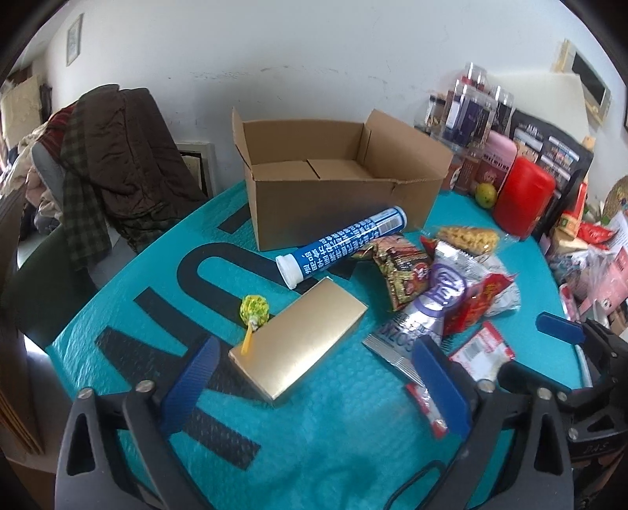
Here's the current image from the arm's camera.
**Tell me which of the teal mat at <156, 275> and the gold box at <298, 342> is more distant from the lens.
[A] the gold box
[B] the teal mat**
[B] the teal mat

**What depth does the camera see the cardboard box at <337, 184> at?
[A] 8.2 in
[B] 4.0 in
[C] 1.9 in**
[A] 8.2 in

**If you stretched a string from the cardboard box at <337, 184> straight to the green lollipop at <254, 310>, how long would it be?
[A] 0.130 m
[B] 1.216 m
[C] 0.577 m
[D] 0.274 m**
[A] 0.130 m

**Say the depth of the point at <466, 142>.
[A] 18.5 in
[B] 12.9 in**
[B] 12.9 in

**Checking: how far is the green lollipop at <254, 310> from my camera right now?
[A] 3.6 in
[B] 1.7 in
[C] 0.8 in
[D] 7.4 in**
[D] 7.4 in

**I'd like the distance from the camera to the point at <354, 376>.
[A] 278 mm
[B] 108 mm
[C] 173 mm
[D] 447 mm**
[C] 173 mm

